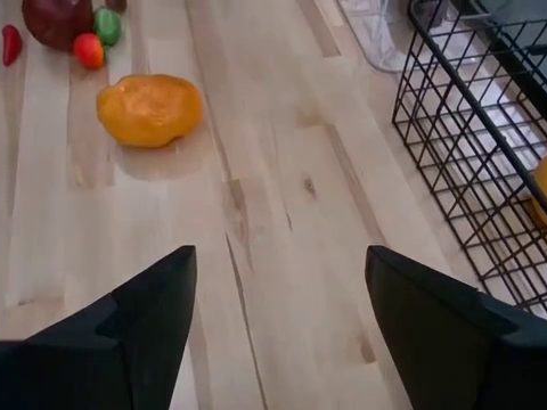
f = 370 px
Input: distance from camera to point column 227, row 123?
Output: 370mm
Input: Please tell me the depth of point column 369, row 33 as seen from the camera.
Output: 458mm
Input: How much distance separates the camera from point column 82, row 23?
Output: 380mm
